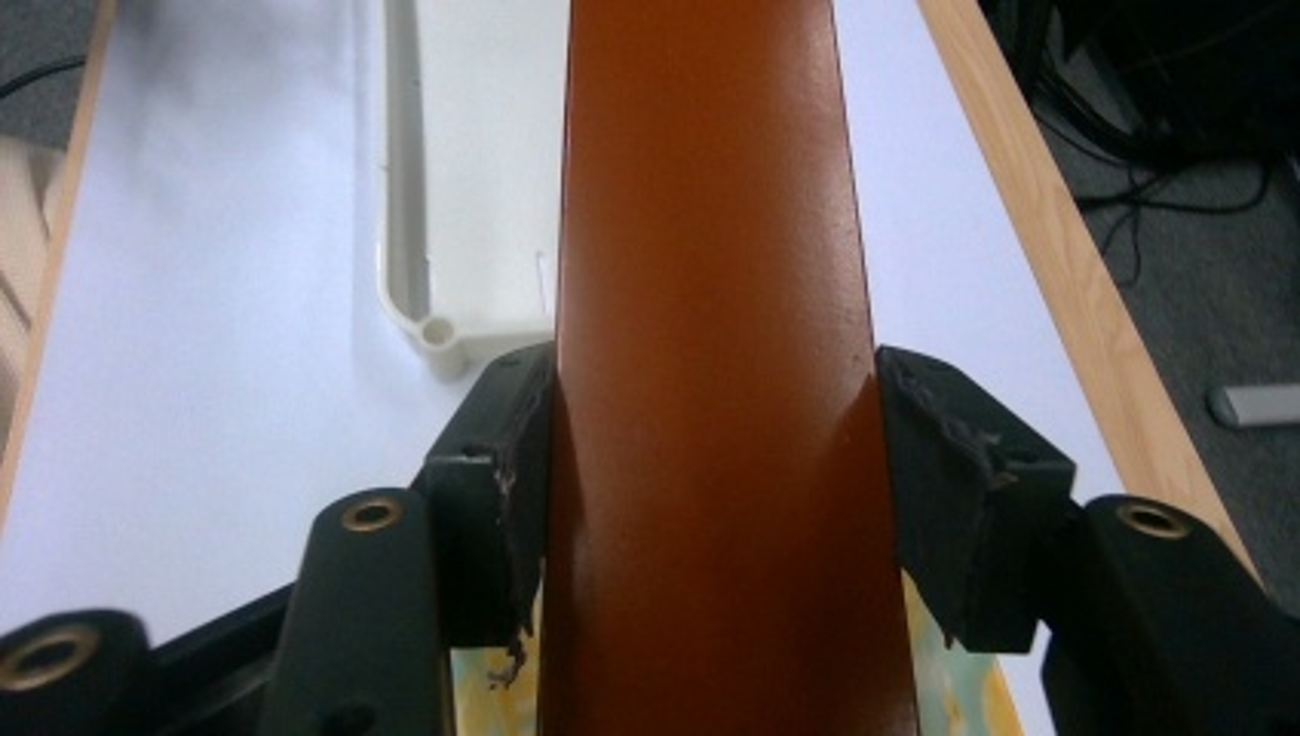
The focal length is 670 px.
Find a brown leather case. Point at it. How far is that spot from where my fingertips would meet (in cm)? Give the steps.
Where the fingertips would meet: at (701, 406), depth ≈ 11.2 cm
Brown leather case: at (728, 630), depth ≈ 8.0 cm
Forward = object depth − fingertip depth = 8.0 − 11.2 = -3.2 cm
Right of the fingertips ≈ 0.1 cm
Down from the fingertips ≈ 2.5 cm
Straight-line distance = √(forward² + right² + down²) = √((-3.2)² + 0.1² + 2.5²) = 4.1 cm
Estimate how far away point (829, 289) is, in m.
0.094
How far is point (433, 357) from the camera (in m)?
0.277
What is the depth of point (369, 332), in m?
0.307
